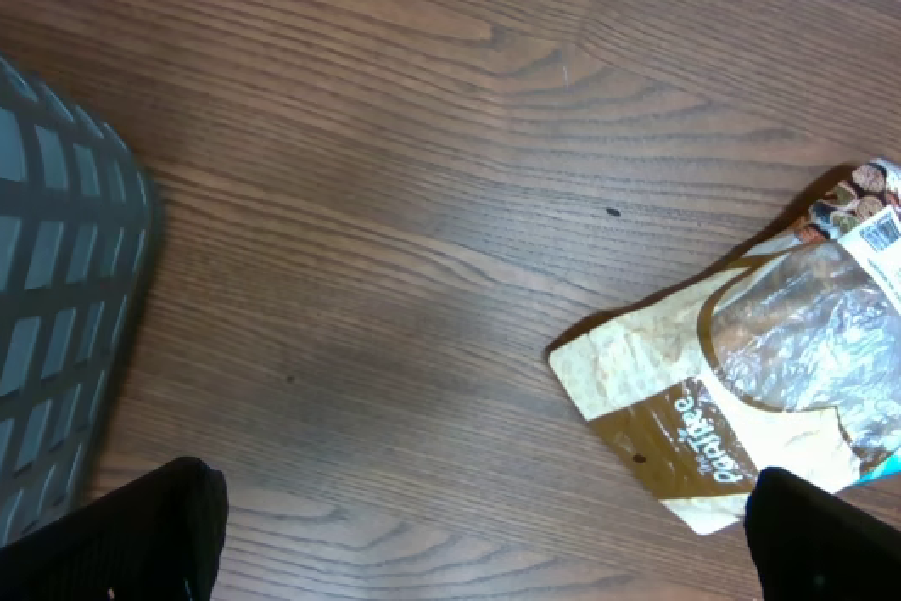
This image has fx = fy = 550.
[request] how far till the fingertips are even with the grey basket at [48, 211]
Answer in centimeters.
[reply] 10.6cm
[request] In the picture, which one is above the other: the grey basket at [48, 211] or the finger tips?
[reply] The grey basket at [48, 211]
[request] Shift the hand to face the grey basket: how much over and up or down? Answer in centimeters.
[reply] Left: 14.5cm, then up: 1.8cm
